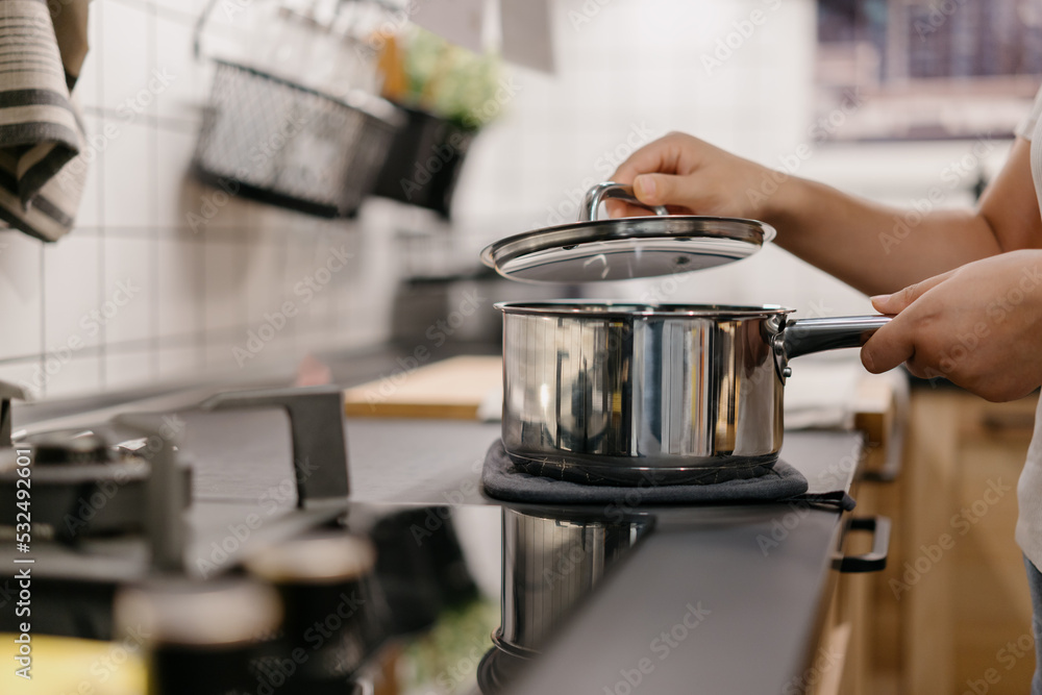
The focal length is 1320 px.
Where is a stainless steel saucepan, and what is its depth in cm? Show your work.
Pixel: (648, 354)
Endpoints: (504, 329), (867, 339)
Size in pixels = √((867 - 504)² + (339 - 329)²) = 363 px
Physical size ≈ 20.4 cm
Depth = focal length · physical size / size in pixels = 1320 · 20.4 / 363 = 74.2 cm
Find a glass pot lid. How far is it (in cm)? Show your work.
Pixel: (625, 243)
Endpoints: (481, 255), (773, 232)
Size in pixels = √((773 - 481)² + (255 - 232)²) = 293 px
Physical size ≈ 16.7 cm
Depth = focal length · physical size / size in pixels = 1320 · 16.7 / 293 = 75.2 cm
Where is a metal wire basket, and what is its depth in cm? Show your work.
Pixel: (292, 143)
Endpoints: (204, 124), (383, 159)
Size in pixels = √((383 - 204)² + (159 - 124)²) = 182 px
Physical size ≈ 17.7 cm
Depth = focal length · physical size / size in pixels = 1320 · 17.7 / 182 = 128.4 cm
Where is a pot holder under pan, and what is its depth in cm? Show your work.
Pixel: (631, 496)
Endpoints: (481, 483), (853, 502)
Size in pixels = √((853 - 481)² + (502 - 483)²) = 372 px
Physical size ≈ 21.5 cm
Depth = focal length · physical size / size in pixels = 1320 · 21.5 / 372 = 76.3 cm
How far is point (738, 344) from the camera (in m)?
0.739
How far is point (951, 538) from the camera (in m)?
1.576
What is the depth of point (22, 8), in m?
0.781
